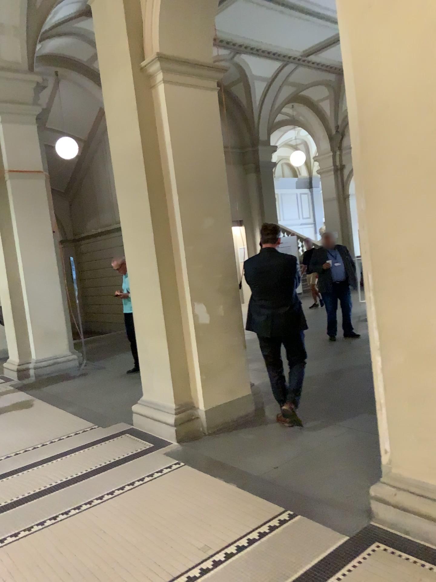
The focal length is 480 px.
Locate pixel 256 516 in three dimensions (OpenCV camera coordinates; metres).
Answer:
(0.22, 1.31, 2.80)

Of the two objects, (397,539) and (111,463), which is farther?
(111,463)

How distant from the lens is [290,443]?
3812mm

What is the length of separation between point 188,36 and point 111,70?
732 millimetres

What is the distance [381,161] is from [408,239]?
408mm

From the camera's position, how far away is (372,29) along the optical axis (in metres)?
2.37

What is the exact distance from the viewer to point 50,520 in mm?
3023

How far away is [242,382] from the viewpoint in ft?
14.9

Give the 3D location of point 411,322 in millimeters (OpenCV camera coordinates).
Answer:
(943, 164, 2375)

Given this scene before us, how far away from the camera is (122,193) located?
14.5ft

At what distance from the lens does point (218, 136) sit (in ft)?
14.4

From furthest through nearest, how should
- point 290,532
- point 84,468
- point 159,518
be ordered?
point 84,468 → point 159,518 → point 290,532

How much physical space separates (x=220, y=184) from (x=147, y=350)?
1654mm

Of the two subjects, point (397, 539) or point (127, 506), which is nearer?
point (397, 539)

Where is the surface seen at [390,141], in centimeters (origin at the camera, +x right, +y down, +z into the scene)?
(83, -71, 234)

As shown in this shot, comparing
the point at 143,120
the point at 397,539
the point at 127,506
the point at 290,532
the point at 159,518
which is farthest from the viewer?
the point at 143,120

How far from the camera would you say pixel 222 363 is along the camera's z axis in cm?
441

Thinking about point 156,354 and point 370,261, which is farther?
point 156,354

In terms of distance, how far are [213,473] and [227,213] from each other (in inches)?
89.1

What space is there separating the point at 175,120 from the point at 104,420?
2.99 meters

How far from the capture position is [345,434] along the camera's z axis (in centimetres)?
386

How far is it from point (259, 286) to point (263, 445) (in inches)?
50.2

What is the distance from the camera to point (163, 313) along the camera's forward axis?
421 cm
